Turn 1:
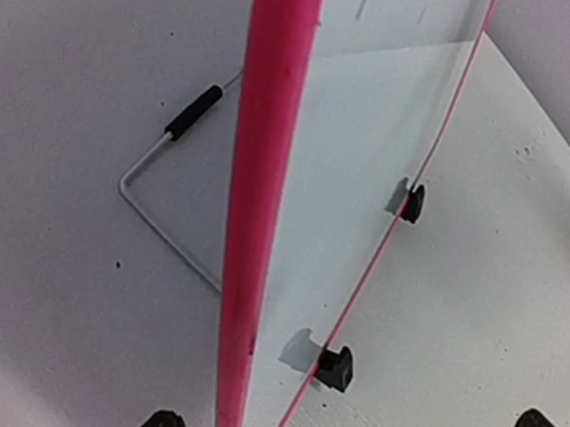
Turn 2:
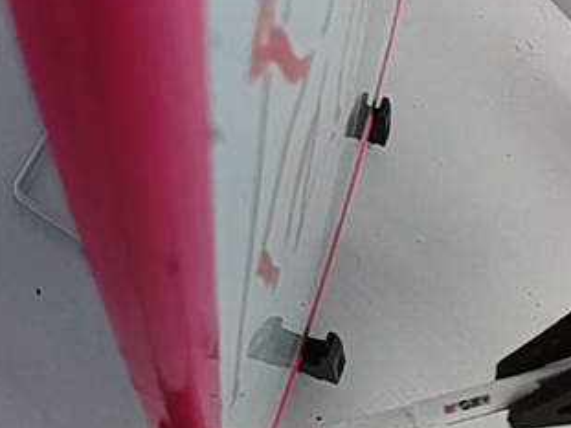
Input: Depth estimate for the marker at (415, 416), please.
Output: The depth is 186 mm.
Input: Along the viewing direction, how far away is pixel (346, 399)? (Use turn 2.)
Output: Looks like 304 mm.
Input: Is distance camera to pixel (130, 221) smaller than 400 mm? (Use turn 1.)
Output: yes
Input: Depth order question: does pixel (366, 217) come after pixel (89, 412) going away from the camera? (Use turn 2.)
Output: yes
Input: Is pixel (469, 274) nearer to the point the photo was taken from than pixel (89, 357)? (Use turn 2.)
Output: no
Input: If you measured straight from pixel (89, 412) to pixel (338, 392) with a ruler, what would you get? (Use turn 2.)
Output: I'd say 123 mm.
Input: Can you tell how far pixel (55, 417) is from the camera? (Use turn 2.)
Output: Looks like 235 mm.
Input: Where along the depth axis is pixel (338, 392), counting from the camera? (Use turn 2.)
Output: Somewhere near 303 mm.
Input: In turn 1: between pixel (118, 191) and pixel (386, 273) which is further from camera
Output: My answer is pixel (386, 273).
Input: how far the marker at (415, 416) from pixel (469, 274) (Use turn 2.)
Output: That's roughly 211 mm.
